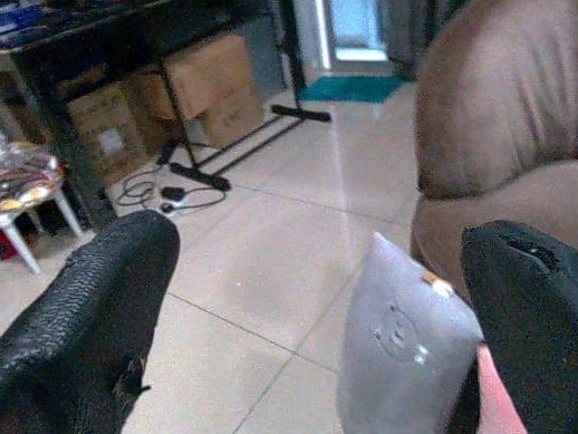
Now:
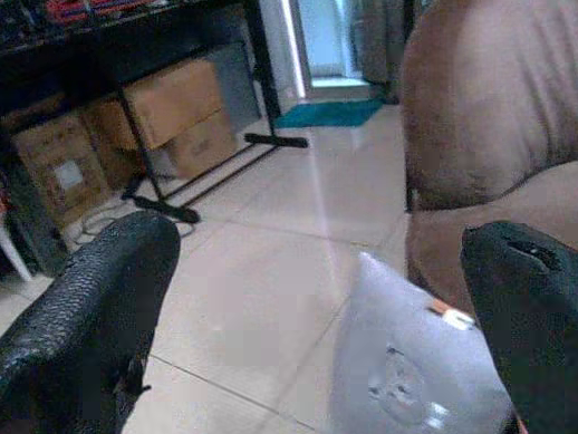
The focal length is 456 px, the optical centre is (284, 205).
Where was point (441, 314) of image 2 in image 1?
[430, 283]
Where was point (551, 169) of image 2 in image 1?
[540, 168]
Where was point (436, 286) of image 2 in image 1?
[433, 263]
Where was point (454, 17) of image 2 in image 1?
[464, 41]
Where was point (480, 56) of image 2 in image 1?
[482, 77]
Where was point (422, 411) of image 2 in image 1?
[411, 351]
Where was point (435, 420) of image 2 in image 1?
[420, 358]
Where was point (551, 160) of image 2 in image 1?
[540, 161]
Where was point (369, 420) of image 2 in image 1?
[373, 358]
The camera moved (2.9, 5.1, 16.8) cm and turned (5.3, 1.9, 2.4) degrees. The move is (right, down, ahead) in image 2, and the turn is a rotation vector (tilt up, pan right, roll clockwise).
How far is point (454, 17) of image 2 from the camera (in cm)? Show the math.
In image 1: (464, 41)
Lens distortion: small
With the camera's turn undone = (464, 41) rotated by (-5.3, -1.9, -2.4) degrees = (436, 82)
Shift in y = 82 - 17 = 65 px
Pixels from centre = 82 - 205 = -123 px
Depth = (focal length · move down - pixels from centre · move ahead) / shift = (456 · 5.1 - (-123) · 16.8) / 65 = (2325.6 - (-2066.4)) / 65 = 4392 / 65 = 67.6 cm
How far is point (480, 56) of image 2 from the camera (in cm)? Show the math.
In image 1: (482, 77)
Lens distortion: small
With the camera's turn undone = (482, 77) rotated by (-5.3, -1.9, -2.4) degrees = (456, 115)
Shift in y = 115 - 56 = 59 px
Pixels from centre = 115 - 205 = -90 px
Depth = (focal length · move down - pixels from centre · move ahead) / shift = (456 · 5.1 - (-90) · 16.8) / 59 = (2325.6 - (-1512)) / 59 = 3837.6 / 59 = 65.0 cm
